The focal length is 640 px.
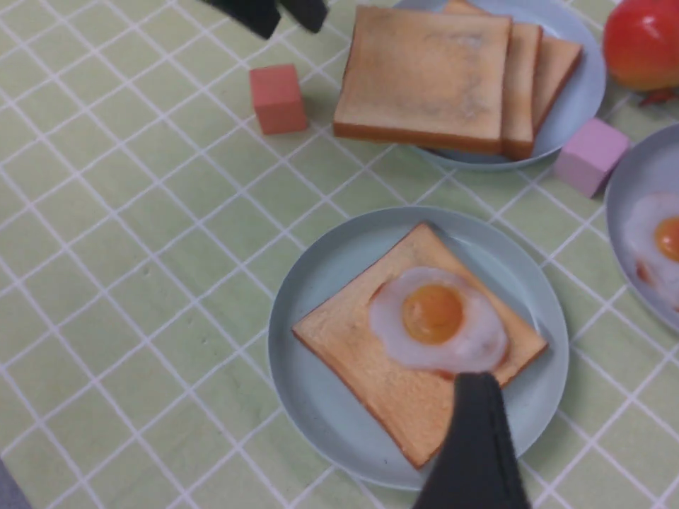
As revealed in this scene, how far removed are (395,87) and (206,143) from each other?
0.500 feet

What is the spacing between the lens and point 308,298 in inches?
16.98

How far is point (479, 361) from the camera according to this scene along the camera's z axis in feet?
1.247

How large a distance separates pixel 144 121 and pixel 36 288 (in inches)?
5.95

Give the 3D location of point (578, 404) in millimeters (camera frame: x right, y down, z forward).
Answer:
(148, 92, 387)

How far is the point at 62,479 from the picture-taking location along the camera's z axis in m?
0.392

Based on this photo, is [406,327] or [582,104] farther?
[582,104]

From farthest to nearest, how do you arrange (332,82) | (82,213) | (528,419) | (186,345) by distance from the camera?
1. (332,82)
2. (82,213)
3. (186,345)
4. (528,419)

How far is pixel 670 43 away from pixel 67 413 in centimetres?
46.5

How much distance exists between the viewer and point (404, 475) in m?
0.371

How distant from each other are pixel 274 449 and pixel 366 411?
0.201 ft

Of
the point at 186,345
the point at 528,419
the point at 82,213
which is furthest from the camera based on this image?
the point at 82,213

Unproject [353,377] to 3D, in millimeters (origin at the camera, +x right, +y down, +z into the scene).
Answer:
(8, 75, 388)

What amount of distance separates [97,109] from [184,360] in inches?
8.90

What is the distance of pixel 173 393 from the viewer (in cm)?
41.1

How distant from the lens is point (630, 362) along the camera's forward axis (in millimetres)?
396

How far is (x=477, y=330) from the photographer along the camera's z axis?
1.274ft

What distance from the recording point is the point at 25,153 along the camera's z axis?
506 millimetres

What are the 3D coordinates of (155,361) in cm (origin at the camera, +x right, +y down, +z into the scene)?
(-11.8, 6.9, 42.1)

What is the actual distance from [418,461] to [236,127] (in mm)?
287

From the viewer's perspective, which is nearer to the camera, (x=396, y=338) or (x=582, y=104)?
(x=396, y=338)

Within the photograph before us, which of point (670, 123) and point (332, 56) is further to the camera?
point (332, 56)

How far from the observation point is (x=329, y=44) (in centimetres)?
53.8
